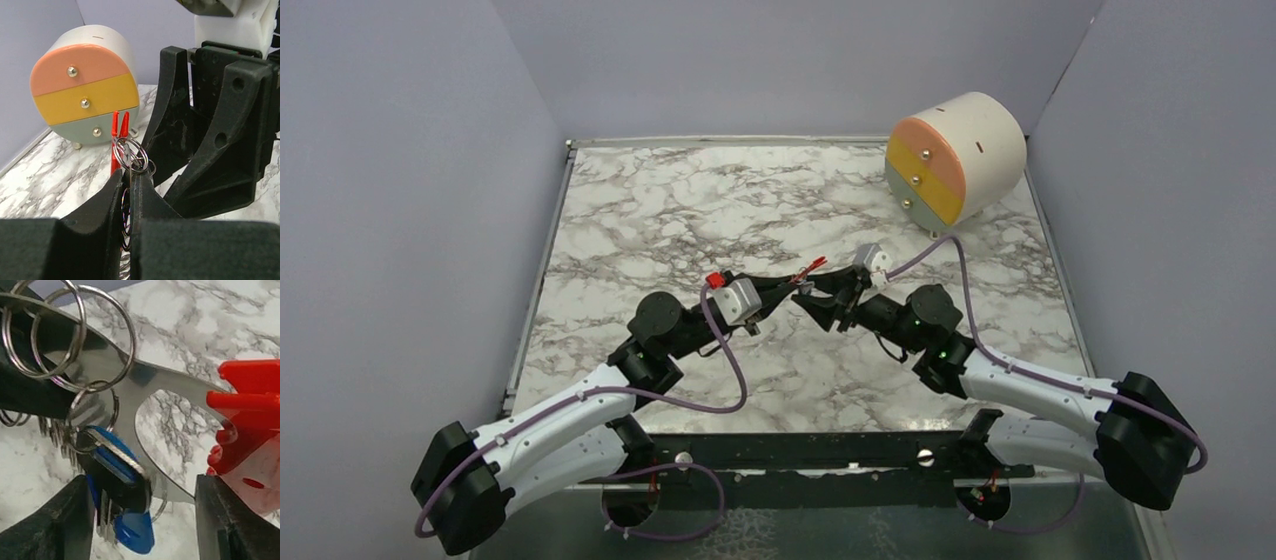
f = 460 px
- the spot at (16, 288) or the spot at (196, 437) nearer to camera
- Of the spot at (16, 288) and the spot at (196, 437), the camera is closer to the spot at (16, 288).
- distance from camera to the keys at (115, 485)?
- Relative to the camera, the keys at (115, 485) sits at a depth of 13.0 centimetres.
- Can you estimate how far the keys at (115, 485) is from the spot at (16, 288)?
- Taking depth into account, the spot at (16, 288) and the keys at (115, 485) are 5.8 centimetres apart.
- Please report the distance between the lens and the spot at (6, 385).
- In this image, the depth of the spot at (6, 385) is roughly 11.5 centimetres.
- Find the distance between the spot at (239, 503) and the camera.
- From where the picture was taken, the spot at (239, 503) is about 11.4 centimetres away.
- Which one is more in the foreground, the spot at (33, 545) or the spot at (172, 357)?
- Out of the spot at (33, 545) and the spot at (172, 357), closest to the camera is the spot at (33, 545).
- What is the Euclidean distance between the spot at (196, 437) and the spot at (6, 385)?
- The vector from the spot at (196, 437) to the spot at (6, 385) has a length of 37.2 centimetres.
